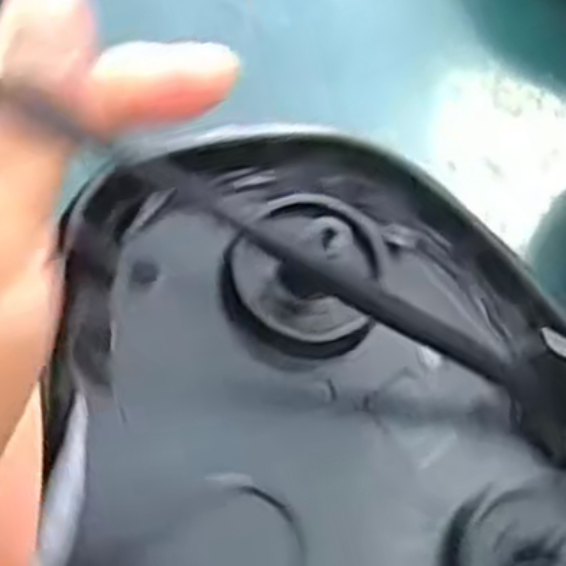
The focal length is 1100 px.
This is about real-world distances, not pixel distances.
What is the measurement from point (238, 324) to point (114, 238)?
4.0 centimetres

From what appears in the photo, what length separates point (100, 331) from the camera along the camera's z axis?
0.264 m

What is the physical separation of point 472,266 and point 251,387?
0.240 feet

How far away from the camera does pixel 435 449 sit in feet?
0.947

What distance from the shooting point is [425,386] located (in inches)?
11.75

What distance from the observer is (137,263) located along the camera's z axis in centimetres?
27.7

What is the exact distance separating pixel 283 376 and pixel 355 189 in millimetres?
58

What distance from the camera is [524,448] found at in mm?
296

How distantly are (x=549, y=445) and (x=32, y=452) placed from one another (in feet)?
0.454

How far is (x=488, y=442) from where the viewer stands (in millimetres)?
295

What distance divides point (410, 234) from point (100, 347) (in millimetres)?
95

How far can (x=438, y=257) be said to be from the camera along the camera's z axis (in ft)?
1.014

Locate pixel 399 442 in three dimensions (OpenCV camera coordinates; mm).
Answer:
(28, 40, 286)

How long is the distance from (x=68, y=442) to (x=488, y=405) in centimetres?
11.5

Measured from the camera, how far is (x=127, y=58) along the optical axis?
0.221 meters

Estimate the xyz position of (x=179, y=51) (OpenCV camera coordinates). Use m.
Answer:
(-0.022, -0.049, 0.227)

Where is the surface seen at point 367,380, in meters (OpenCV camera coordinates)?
(0.021, 0.025, 0.292)

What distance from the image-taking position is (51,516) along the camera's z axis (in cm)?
24.6
